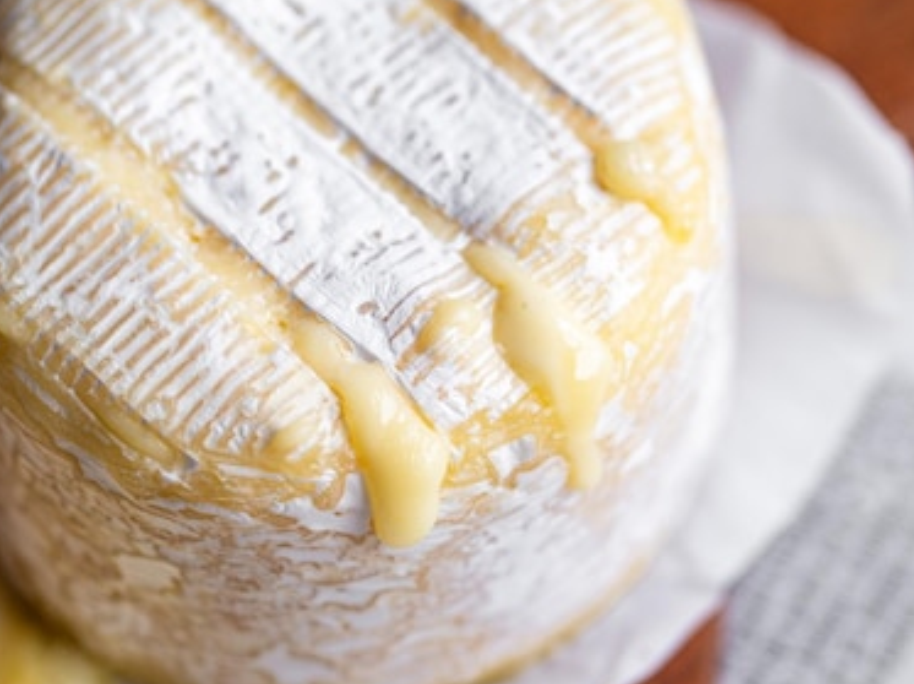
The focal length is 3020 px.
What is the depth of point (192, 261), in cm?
28.7
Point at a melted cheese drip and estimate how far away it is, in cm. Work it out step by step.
Pixel: (550, 356)
Opposite edges: (491, 246), (601, 471)
Apparent span = sqrt((601 - 491)**2 + (471 - 246)**2) = 250 px
True span ~ 2.4 cm
Distance from the camera = focal length * true span / apparent span = 3020 * 2.4 / 250 = 29.0 cm
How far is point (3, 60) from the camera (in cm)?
30.1
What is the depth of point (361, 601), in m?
0.294
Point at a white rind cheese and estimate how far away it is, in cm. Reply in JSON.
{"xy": [327, 275], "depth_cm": 28.8}
